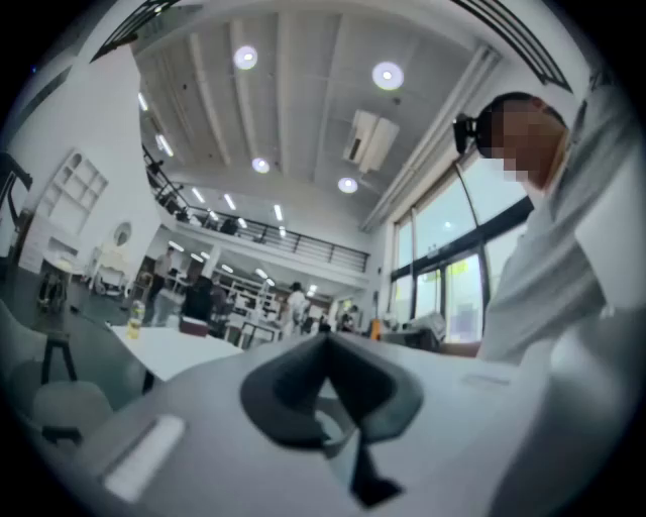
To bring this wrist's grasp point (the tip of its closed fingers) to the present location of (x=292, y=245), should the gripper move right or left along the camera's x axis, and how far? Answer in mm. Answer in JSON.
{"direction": "left", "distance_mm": 1150}

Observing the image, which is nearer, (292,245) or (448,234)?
(448,234)

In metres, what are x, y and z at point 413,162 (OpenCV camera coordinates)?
(2.018, -2.204, 2.830)

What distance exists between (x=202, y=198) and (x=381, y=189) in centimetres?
970.2

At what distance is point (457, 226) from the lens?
2196 millimetres

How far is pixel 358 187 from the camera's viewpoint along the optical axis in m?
5.210

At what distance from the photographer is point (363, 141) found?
125.03 inches

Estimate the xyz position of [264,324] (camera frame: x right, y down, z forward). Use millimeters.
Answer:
(-1054, 1169, 2454)

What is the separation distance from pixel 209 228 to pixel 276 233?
2905 mm

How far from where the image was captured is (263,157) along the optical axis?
5384 millimetres

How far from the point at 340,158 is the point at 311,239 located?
301.9cm

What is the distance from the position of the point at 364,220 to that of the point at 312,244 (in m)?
2.112

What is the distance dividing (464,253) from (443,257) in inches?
16.17

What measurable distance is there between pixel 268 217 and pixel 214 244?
3.630m

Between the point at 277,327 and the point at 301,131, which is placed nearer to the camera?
the point at 277,327

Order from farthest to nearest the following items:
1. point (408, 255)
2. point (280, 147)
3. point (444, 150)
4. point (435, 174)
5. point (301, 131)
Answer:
point (280, 147), point (301, 131), point (408, 255), point (435, 174), point (444, 150)

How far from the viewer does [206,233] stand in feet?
14.807

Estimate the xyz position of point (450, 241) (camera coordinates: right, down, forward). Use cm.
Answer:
(217.7, -29.0, 217.9)

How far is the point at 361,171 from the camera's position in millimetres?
3895

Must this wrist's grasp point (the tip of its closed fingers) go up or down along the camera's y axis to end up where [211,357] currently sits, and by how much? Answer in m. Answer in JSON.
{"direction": "down", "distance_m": 0.481}

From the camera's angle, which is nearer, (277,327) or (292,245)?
(277,327)

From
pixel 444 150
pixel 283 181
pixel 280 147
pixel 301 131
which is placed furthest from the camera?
pixel 283 181

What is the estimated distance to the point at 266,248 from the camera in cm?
468.1

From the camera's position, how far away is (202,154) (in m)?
5.043

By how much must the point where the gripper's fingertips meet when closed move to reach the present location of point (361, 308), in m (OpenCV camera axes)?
(1.213, 1.594, 4.675)

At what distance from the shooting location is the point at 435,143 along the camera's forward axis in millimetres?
2245

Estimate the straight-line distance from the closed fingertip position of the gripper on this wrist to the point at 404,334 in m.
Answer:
0.244
